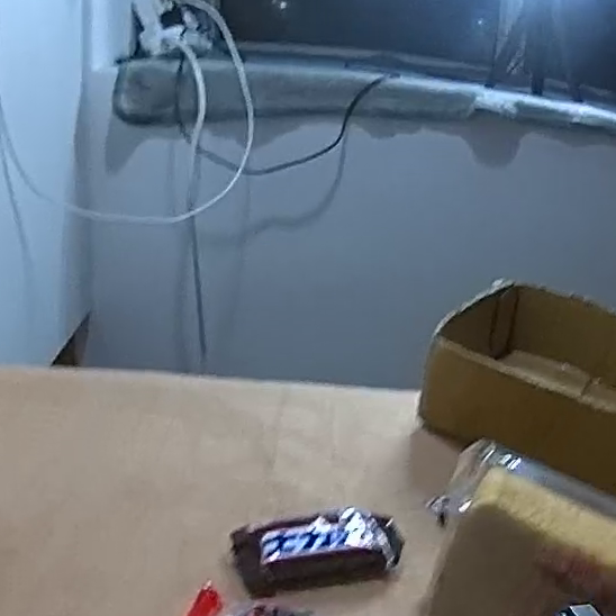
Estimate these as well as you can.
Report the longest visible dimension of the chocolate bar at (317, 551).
about 3.2 inches
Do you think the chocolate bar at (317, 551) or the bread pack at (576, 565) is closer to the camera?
the bread pack
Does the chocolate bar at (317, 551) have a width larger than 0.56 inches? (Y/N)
Y
